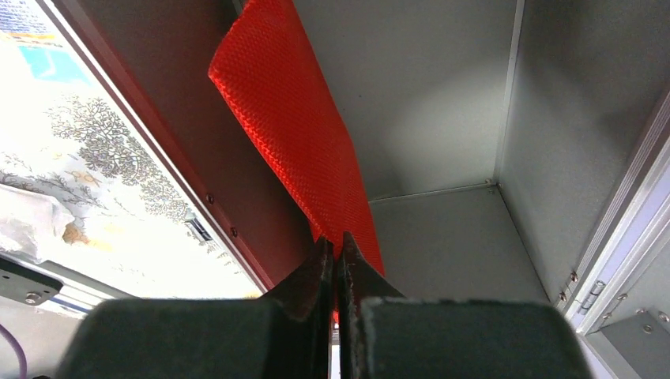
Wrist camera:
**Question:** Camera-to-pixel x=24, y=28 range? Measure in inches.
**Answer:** 7.3

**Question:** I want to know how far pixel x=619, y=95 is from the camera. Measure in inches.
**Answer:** 4.7

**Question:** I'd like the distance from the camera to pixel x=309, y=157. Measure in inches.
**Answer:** 4.4

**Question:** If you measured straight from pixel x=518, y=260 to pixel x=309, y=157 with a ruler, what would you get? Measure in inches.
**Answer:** 7.0

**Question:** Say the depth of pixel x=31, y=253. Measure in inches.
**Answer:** 12.2

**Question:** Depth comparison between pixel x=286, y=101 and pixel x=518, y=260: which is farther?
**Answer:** pixel x=518, y=260

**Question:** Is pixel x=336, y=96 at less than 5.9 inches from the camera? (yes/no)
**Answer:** no

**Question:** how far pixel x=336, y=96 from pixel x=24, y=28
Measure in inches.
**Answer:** 7.0

